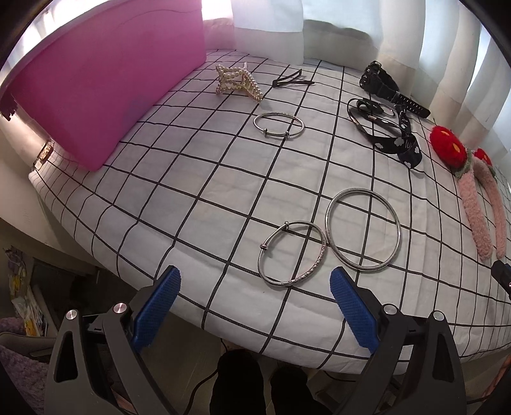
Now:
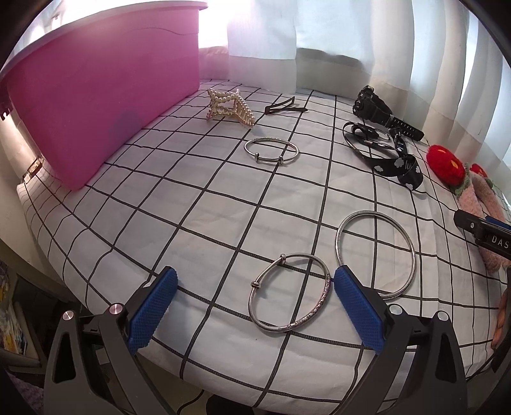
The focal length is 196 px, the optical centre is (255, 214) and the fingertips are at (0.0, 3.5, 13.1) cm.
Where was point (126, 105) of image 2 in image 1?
[136, 86]
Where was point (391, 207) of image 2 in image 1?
[387, 182]
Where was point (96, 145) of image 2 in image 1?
[110, 127]
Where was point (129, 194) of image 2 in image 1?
[148, 170]
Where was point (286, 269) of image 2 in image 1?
[289, 234]
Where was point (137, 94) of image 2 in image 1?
[146, 74]
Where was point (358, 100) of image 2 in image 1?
[364, 75]
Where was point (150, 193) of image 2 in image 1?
[169, 169]
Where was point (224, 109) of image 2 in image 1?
[233, 83]
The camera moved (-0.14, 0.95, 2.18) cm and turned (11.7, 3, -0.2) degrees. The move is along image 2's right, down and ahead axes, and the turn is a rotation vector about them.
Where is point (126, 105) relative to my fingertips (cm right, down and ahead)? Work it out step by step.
Match in image 1: (136, 86)
Lens distortion: too large to triangulate
Depth by eye ≈ 17.9 cm
Right of the camera ≈ -16.2 cm
Down from the camera ≈ -13.7 cm
Offset = (right, down, depth) - fingertips = (-16.2, -13.7, 17.9) - (0.0, 3.5, 13.1) = (-16.2, -17.2, 4.8) cm
Between the fingers? no
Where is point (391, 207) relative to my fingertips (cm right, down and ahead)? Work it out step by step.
Match in image 1: (387, 182)
Lens distortion: noticeable, but triangulation still works here
Corrected for the turn = (387, 182) rotated by (-11.7, -3, 0.2) degrees = (371, 223)
Disparity in x = 371 - 391 = -20 px
Pixels from centre = 371 - 255 = 116 px
Depth = (focal length · move right - pixels from centre · move ahead) / disparity = (196 · (-0.14) - 116 · 2.18) / (-20) = (-27.44 - 252.88) / (-20) = -280.32 / (-20) = 14.0 cm
Right of the camera ≈ 11.7 cm
Down from the camera ≈ -0.6 cm
Offset = (right, down, depth) - fingertips = (11.7, -0.6, 14.0) - (0.0, 3.5, 13.1) = (11.7, -4.1, 0.9) cm
Between the fingers? no
